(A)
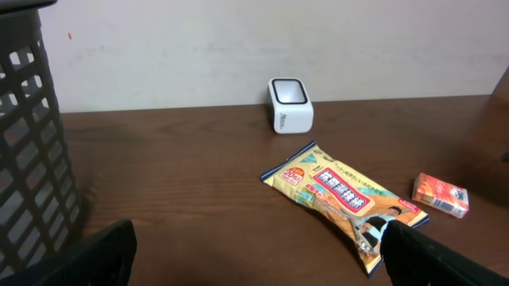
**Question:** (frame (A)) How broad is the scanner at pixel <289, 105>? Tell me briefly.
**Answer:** The width of the scanner at pixel <289, 105> is 8.6 centimetres.

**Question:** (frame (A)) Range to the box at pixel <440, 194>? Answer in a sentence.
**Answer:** The camera's distance to the box at pixel <440, 194> comes out to 41.2 centimetres.

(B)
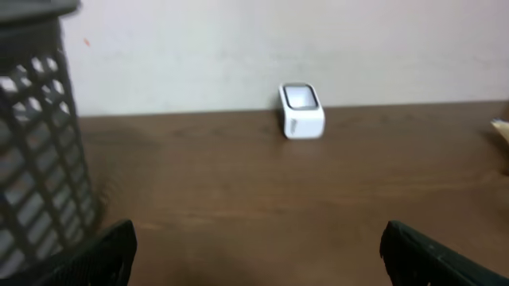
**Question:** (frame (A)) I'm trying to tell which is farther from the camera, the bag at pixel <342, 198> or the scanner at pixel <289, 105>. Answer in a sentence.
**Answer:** Measured from the camera, the farther of the bag at pixel <342, 198> and the scanner at pixel <289, 105> is the scanner.

